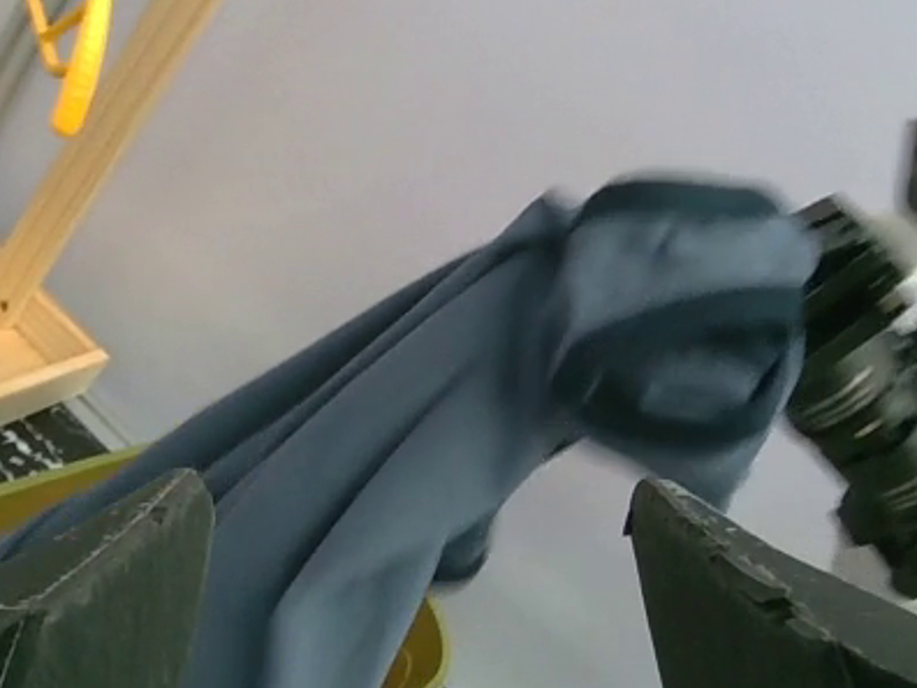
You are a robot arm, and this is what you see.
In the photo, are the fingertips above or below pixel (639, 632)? above
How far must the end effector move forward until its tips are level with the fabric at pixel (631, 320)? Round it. approx. 0.14 m
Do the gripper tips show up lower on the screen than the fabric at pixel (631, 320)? yes
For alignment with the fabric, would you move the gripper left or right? right
